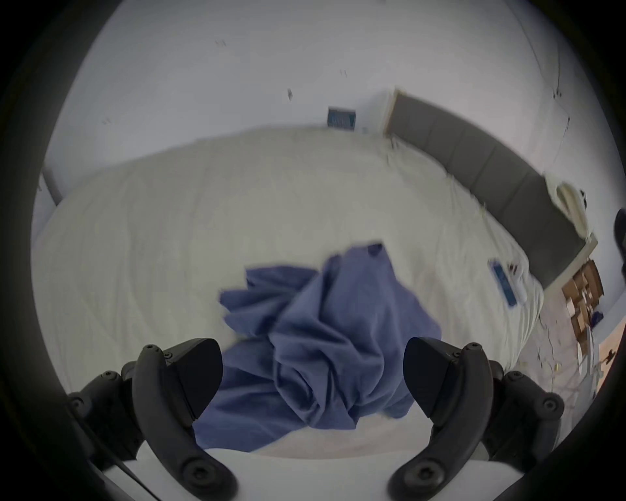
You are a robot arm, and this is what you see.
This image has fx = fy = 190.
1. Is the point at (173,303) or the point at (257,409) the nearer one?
point at (257,409)
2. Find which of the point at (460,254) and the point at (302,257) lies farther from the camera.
point at (460,254)
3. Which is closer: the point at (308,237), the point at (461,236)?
point at (308,237)
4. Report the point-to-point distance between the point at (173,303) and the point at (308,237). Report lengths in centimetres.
25
